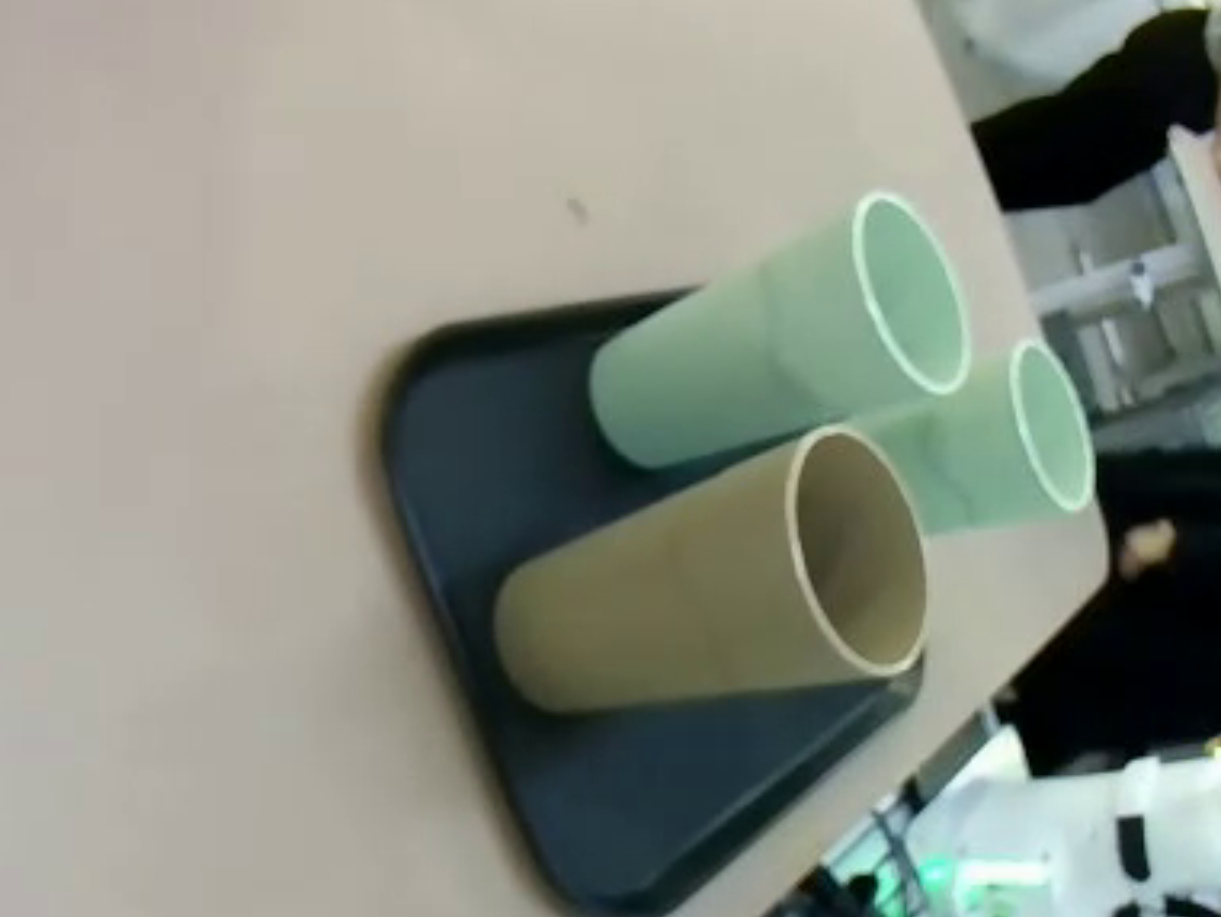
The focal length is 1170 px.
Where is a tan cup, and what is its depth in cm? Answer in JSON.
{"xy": [777, 575], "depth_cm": 36.4}
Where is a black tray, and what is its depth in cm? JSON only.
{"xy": [632, 803], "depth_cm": 50.5}
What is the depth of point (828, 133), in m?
0.78
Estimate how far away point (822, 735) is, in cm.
62.6
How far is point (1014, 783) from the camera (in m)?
1.01
